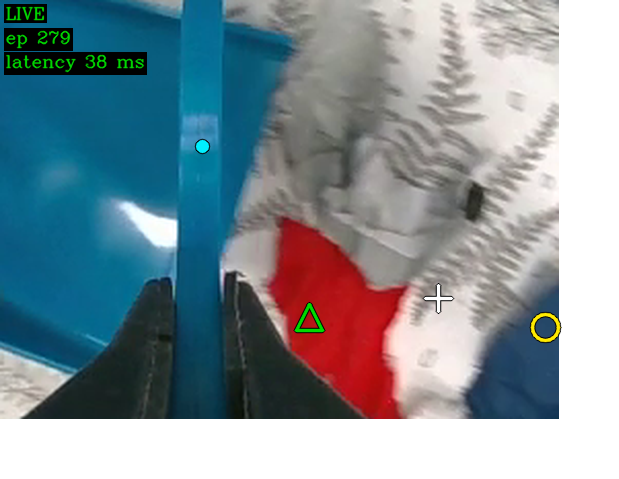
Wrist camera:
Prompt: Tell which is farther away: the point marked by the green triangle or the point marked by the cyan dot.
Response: The point marked by the green triangle.

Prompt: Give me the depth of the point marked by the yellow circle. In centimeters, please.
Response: 25.2 cm.

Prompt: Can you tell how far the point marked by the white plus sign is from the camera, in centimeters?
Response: 25.7 cm.

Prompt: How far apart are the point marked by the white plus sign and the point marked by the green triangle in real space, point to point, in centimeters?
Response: 4.1 cm.

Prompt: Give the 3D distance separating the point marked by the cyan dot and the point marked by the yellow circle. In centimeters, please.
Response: 15.9 cm.

